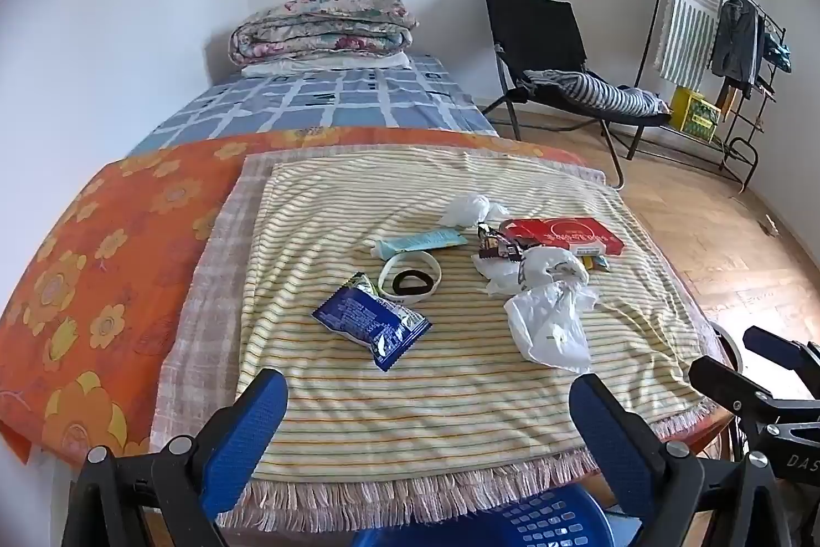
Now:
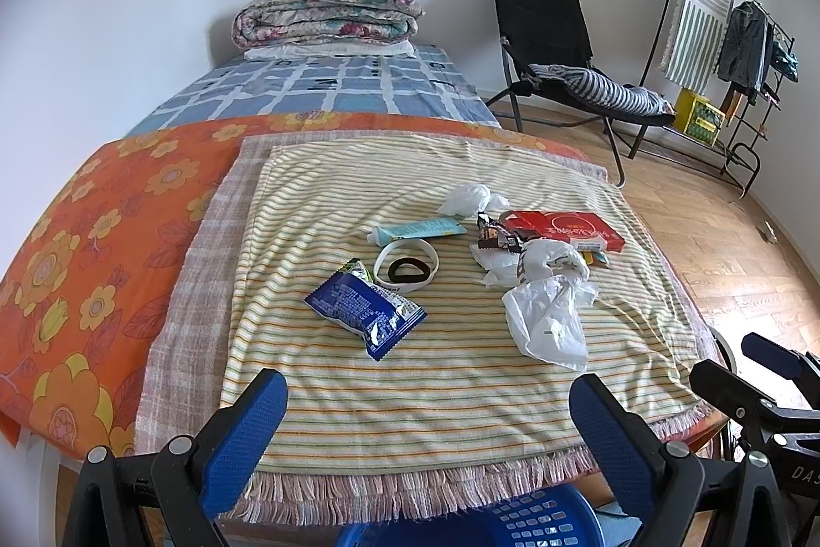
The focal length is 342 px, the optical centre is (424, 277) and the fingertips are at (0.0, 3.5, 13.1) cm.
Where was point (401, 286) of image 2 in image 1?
[405, 298]
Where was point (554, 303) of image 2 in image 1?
[555, 309]
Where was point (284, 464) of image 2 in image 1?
[298, 473]
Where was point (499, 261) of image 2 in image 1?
[500, 269]
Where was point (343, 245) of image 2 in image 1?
[347, 259]
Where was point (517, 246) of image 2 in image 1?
[517, 255]
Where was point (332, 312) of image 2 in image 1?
[339, 326]
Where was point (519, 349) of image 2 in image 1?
[522, 355]
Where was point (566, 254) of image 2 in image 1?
[565, 260]
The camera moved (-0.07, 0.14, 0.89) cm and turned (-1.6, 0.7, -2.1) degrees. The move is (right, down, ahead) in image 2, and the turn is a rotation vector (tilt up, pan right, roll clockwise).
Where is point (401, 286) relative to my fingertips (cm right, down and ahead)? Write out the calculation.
In image 1: (405, 298)
Lens distortion: small
Without the rotation = (405, 298) rotated by (1.6, -0.7, 2.1) degrees = (400, 288)
Shift in y = 288 - 286 = 2 px, too small to triangulate
Depth by eye: about 31.4 cm
Right of the camera = (x - centre x) * depth / focal length = (401 - 424) * 31.4 / 342 = -2.1 cm
Down from the camera = (y - centre y) * depth / focal length = (286 - 277) * 31.4 / 342 = 0.8 cm
Offset = (right, down, depth) - fingertips = (-2.1, 0.8, 31.4) - (0.0, 3.5, 13.1) = (-2.1, -2.7, 18.3) cm
Between the fingers? no
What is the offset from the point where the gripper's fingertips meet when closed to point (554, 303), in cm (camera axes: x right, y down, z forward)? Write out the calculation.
In image 1: (555, 309)
Lens distortion: small
Without the rotation = (555, 309) rotated by (1.6, -0.7, 2.1) degrees = (549, 304)
Shift in x = 549 - 554 = -5 px, too small to triangulate
Depth by eye: about 29.5 cm
Right of the camera: about 11.8 cm
Down from the camera: about 2.4 cm
Offset = (right, down, depth) - fingertips = (11.8, 2.4, 29.5) - (0.0, 3.5, 13.1) = (11.8, -1.1, 16.4) cm
Between the fingers? no
